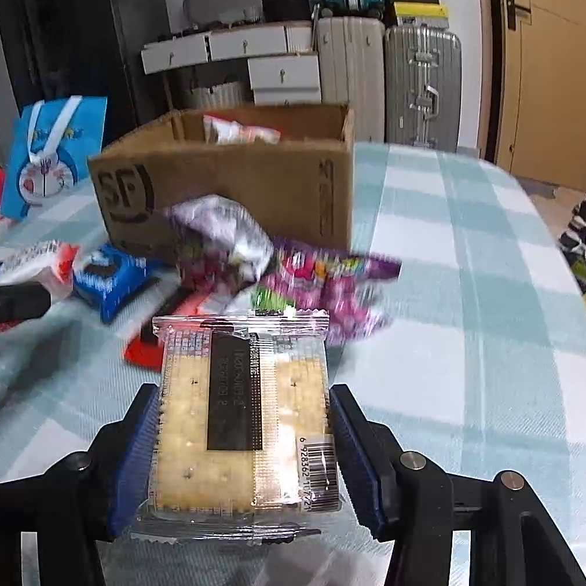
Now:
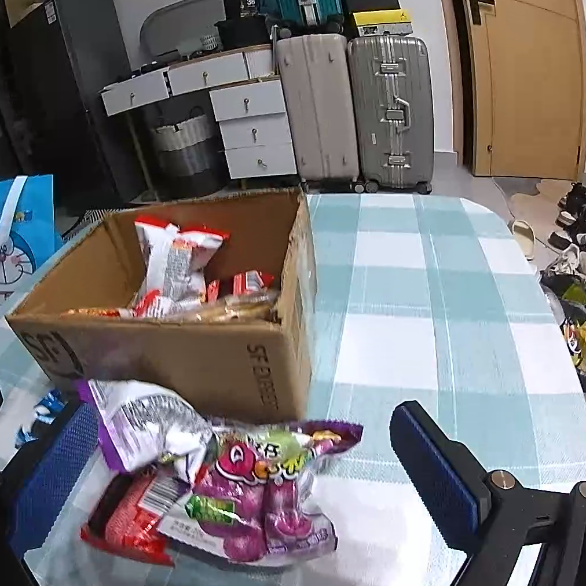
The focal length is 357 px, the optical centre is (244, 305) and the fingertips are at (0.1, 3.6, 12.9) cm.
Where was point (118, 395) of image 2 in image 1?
[198, 202]
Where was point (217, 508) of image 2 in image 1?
[279, 300]
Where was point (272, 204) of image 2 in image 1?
[325, 112]
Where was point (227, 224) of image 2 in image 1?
[283, 125]
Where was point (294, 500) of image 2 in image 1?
[352, 289]
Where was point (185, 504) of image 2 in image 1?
[251, 294]
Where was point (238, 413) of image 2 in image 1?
[297, 235]
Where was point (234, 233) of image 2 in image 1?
[288, 133]
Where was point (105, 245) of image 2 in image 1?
[169, 137]
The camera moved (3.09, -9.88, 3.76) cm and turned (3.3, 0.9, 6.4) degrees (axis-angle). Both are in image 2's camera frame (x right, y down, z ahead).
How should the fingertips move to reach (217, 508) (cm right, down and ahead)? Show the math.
Match in image 1: (279, 300)
Lens distortion: too large to triangulate
Estimated depth ≈ 16.3 cm
Right of the camera ≈ -1.4 cm
Down from the camera ≈ 10.5 cm
Offset = (right, down, depth) − fingertips = (-1.4, 10.5, 16.3) − (0.1, 3.6, 12.9) = (-1.5, 6.9, 3.4) cm
Between the fingers? no
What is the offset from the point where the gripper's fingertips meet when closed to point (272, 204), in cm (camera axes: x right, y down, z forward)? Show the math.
Match in image 1: (325, 112)
Lens distortion: too large to triangulate
Estimated depth ≈ 28.9 cm
Right of the camera ≈ 2.4 cm
Down from the camera ≈ -8.5 cm
Offset = (right, down, depth) − fingertips = (2.4, -8.5, 28.9) − (0.1, 3.6, 12.9) = (2.3, -12.1, 16.0) cm
Between the fingers? no
